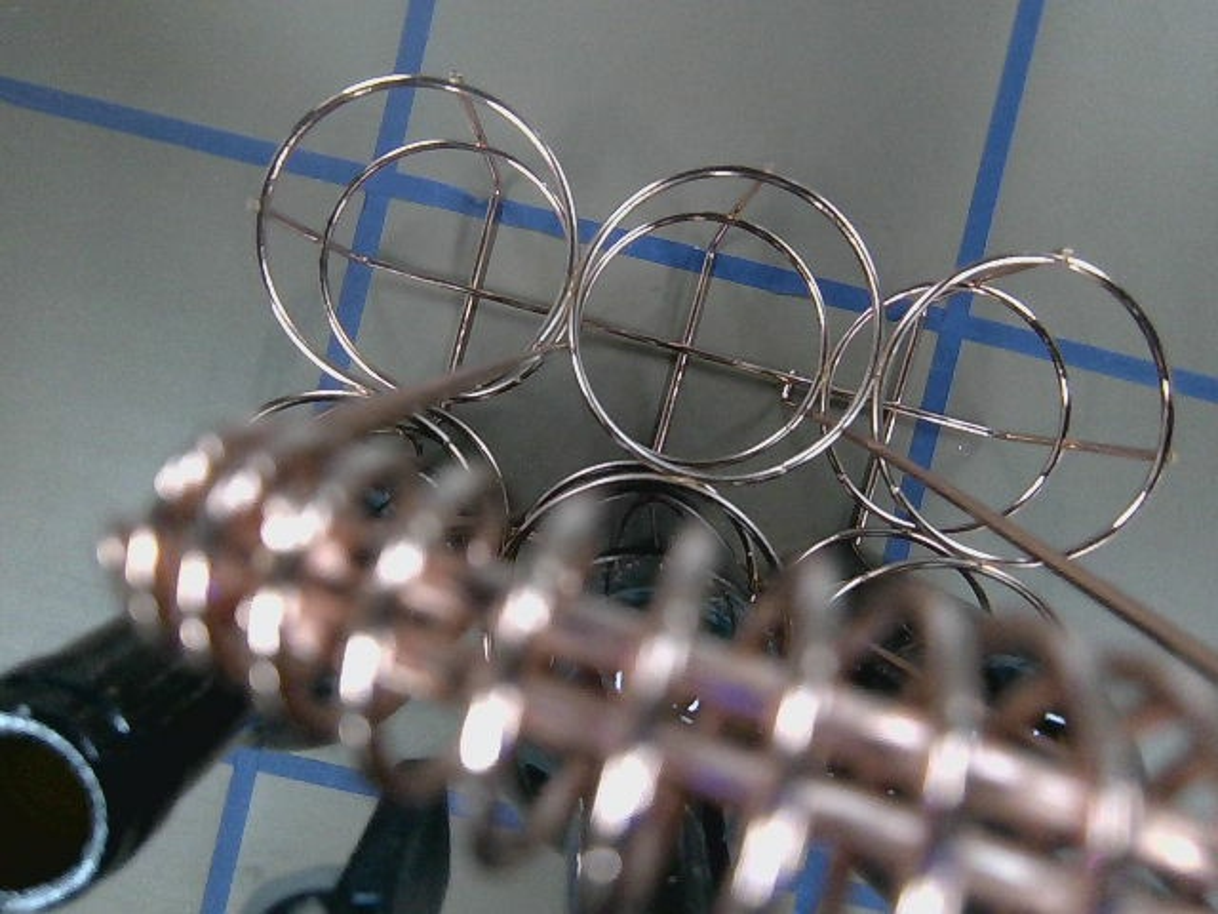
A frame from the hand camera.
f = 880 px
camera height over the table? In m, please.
~0.349 meters
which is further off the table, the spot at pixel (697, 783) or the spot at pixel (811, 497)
The spot at pixel (697, 783)
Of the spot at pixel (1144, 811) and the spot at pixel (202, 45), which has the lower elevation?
The spot at pixel (202, 45)
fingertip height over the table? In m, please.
~0.192 meters
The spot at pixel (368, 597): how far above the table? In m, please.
~0.216 meters
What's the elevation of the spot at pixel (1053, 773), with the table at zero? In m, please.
~0.236 meters
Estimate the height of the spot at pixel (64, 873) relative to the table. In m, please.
~0.250 meters
